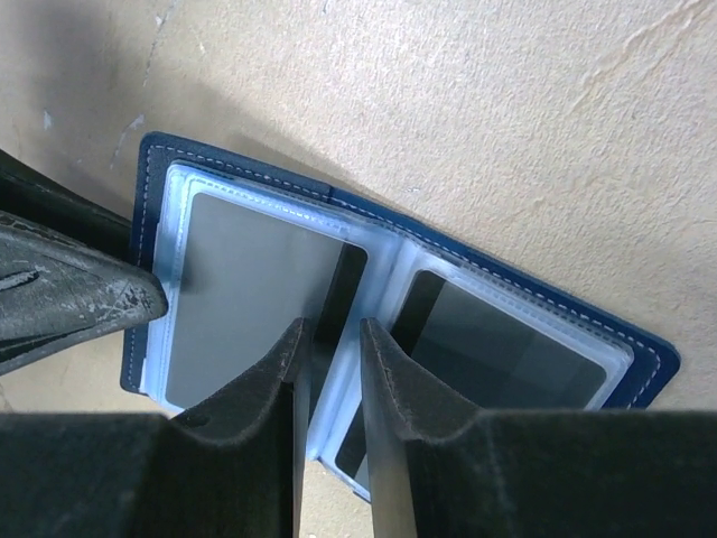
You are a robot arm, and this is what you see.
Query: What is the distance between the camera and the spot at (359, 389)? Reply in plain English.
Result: The distance between the lens and the spot at (359, 389) is 15.6 cm.
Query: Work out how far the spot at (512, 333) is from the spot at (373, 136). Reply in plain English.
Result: From the spot at (512, 333) to the spot at (373, 136) it is 6.6 cm.
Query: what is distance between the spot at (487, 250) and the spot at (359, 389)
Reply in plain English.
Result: The spot at (487, 250) and the spot at (359, 389) sit about 6.0 cm from each other.
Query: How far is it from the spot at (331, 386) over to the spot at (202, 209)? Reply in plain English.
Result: The vector from the spot at (331, 386) to the spot at (202, 209) has a length of 6.8 cm.
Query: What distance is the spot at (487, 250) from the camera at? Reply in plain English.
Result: The z-distance from the camera to the spot at (487, 250) is 13.3 cm.
